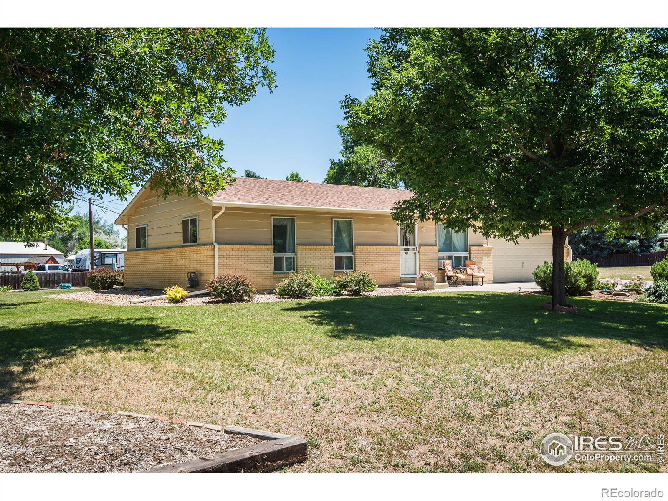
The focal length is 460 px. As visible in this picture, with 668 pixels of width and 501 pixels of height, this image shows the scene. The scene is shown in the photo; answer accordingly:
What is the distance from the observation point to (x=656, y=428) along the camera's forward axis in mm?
4484

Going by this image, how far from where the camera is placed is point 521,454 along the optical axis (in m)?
3.83

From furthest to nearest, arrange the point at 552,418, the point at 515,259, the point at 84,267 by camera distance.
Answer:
1. the point at 84,267
2. the point at 515,259
3. the point at 552,418

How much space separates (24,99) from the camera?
8.38 meters

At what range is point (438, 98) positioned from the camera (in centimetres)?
1130

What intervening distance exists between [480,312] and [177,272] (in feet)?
39.8

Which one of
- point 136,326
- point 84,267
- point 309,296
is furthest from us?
point 84,267

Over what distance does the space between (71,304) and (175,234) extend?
491 centimetres

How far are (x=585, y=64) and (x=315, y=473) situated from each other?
1177cm

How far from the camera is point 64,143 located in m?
6.75

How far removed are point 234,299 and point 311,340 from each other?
6781mm

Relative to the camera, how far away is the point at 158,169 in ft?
33.2

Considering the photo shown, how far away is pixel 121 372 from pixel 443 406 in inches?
167

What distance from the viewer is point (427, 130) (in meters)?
10.9

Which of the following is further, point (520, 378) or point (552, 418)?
point (520, 378)

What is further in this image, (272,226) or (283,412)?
(272,226)

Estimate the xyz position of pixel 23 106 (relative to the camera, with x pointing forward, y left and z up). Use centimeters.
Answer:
(810, 552, 256)

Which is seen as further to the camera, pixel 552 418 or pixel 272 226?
pixel 272 226

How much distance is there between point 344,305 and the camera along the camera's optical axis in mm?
13172

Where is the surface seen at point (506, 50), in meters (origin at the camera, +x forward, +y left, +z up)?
(11.28, -4.26, 4.95)

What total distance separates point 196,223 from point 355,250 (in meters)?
6.49

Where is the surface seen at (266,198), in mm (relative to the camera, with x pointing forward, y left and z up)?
(17297, 2558, 1956)

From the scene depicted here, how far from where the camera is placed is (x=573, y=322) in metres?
10.6
